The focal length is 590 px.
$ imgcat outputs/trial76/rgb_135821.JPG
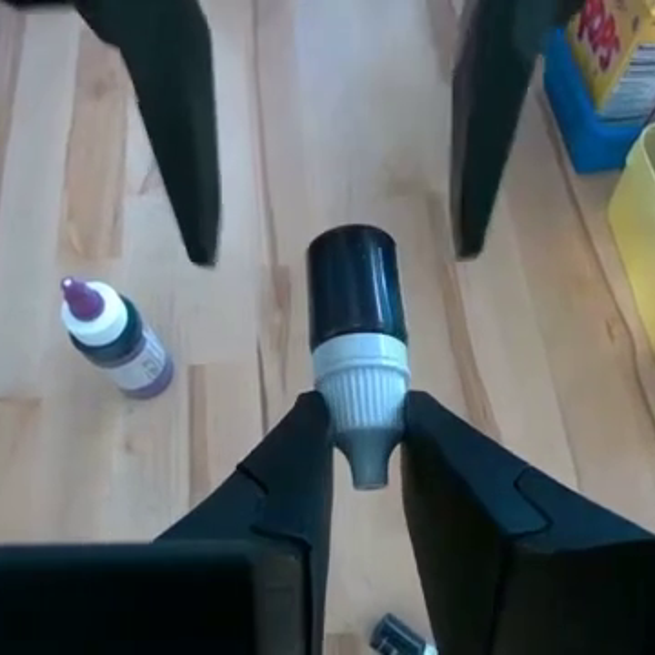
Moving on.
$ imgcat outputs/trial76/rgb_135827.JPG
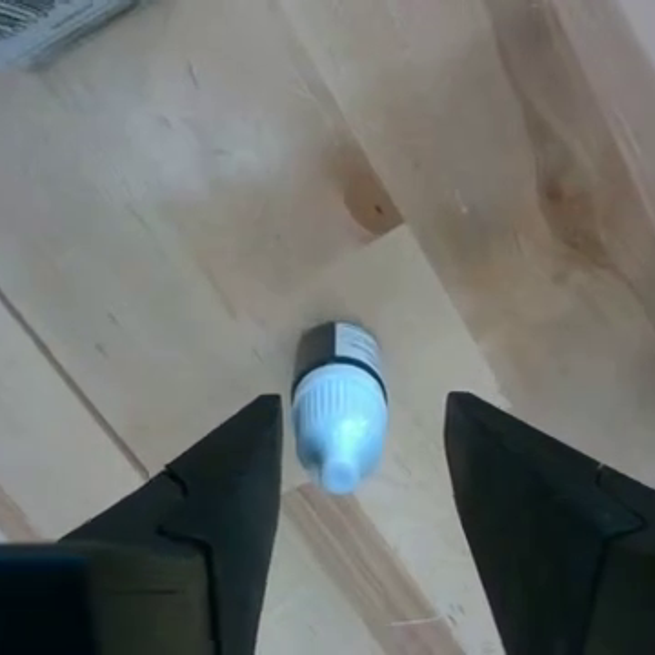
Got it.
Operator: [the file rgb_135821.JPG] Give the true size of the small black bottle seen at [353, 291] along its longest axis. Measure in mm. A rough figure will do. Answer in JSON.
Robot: {"value_mm": 51}
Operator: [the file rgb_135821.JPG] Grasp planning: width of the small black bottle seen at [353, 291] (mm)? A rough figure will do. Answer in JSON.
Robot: {"value_mm": 17}
